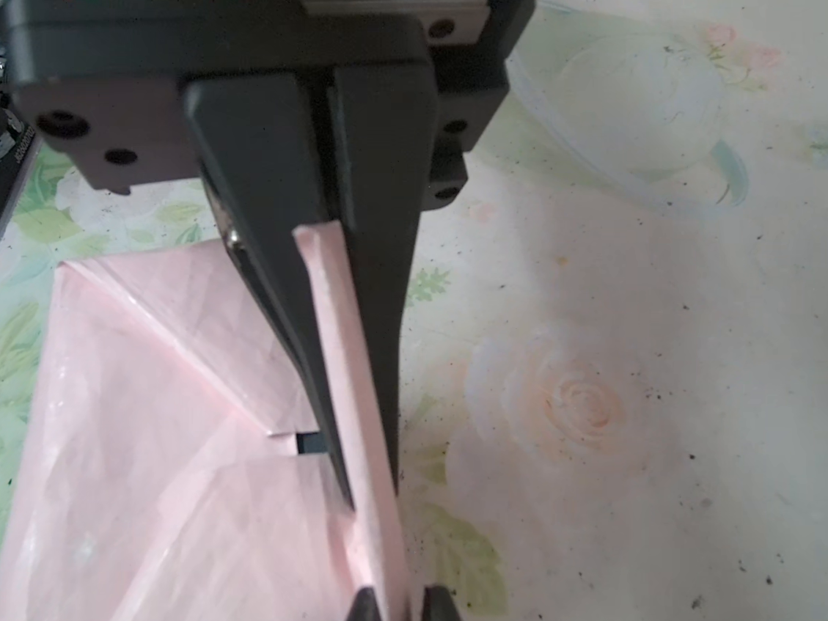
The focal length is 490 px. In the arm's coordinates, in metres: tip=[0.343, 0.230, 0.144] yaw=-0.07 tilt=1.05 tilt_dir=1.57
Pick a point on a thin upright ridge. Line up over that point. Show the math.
Thin upright ridge: pixel (353, 386)
Where the gripper would land: (395, 615)
Error right in the image: about -0.004 m
Error up in the image: about 0.031 m
Image right, in the arm's axes = (cos(yaw), sin(yaw)) = (cos(-0.07), sin(-0.07)) = (0.998, -0.070)
Image up, in the arm's axes = (-sin(yaw), cos(yaw)) = (0.070, 0.998)
Move = error right * image right + error up * image up = -0.004 * (0.998, -0.070) + 0.031 * (0.070, 0.998) = (-0.002, 0.031) m
Target = tip + move = (0.343, 0.230) + (-0.002, 0.031) = (0.341, 0.261) m
Distance to move = sqrt((-0.002)^2 + 0.031^2) = 0.031 m
Lined up already (within 0.02 m)? 0.031 >= 0.02, so no
